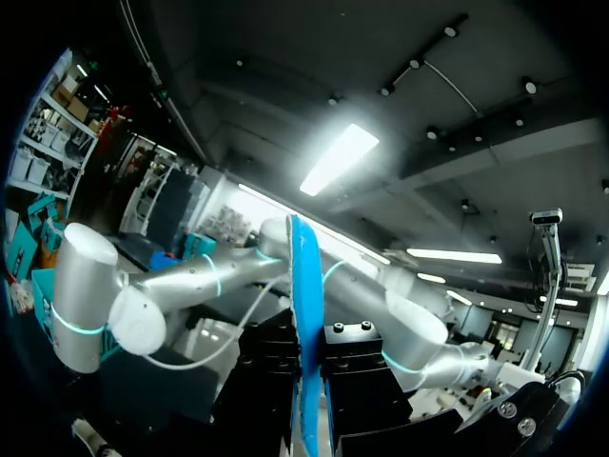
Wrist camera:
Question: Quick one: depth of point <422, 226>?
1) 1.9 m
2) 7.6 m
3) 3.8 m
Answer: 3

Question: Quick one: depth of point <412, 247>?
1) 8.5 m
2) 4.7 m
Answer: 2

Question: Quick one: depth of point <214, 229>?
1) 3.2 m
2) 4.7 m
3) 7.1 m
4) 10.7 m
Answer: 2

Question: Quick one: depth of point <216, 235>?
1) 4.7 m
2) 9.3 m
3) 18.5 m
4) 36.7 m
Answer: 1

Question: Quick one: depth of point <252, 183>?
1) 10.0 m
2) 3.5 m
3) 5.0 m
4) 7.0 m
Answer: 3

